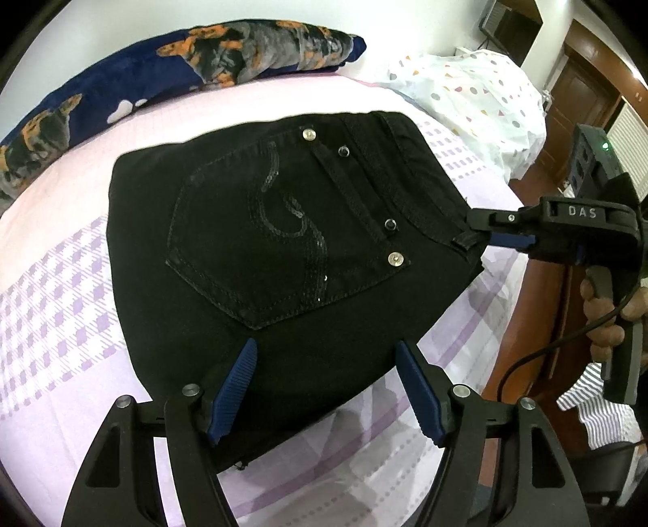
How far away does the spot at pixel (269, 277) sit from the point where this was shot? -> around 13.6 cm
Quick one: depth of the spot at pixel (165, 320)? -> around 11.5 cm
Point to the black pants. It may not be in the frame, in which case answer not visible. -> (284, 251)
